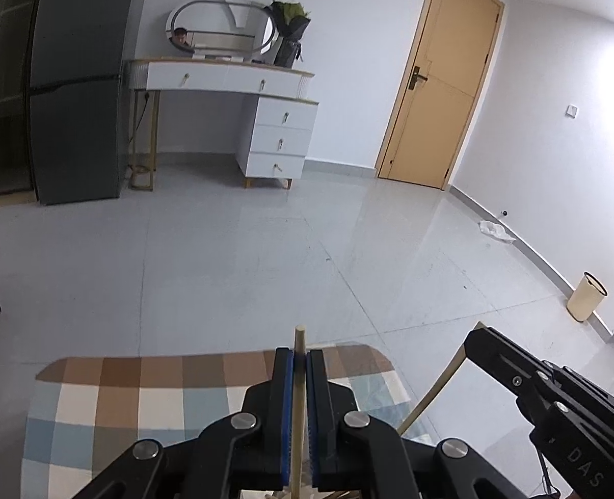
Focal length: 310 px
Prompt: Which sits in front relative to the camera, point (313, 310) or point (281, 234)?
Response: Point (313, 310).

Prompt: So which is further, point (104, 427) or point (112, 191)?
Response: Point (112, 191).

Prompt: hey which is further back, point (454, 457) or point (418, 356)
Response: Point (418, 356).

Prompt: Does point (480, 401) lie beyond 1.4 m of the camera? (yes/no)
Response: No.

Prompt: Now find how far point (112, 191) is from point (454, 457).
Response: Roughly 1.704 m.

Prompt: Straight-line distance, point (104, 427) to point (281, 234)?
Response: Roughly 1.206 m.

